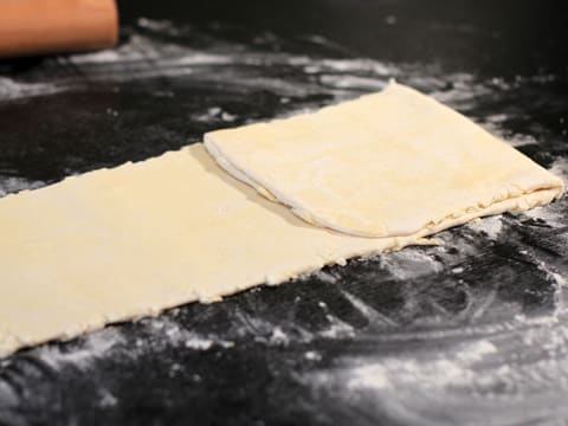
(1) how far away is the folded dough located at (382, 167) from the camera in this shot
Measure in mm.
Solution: About 730mm
